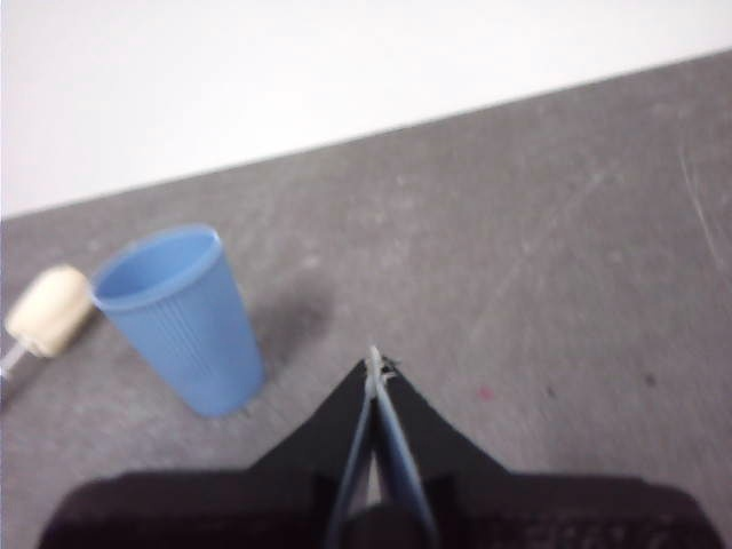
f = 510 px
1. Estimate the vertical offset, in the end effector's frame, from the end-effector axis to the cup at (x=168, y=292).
down 1.6 inches
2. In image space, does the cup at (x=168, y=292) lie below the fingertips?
no
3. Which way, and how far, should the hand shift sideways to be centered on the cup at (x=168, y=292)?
left 4.4 inches
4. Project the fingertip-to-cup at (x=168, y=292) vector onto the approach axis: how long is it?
5.7 inches
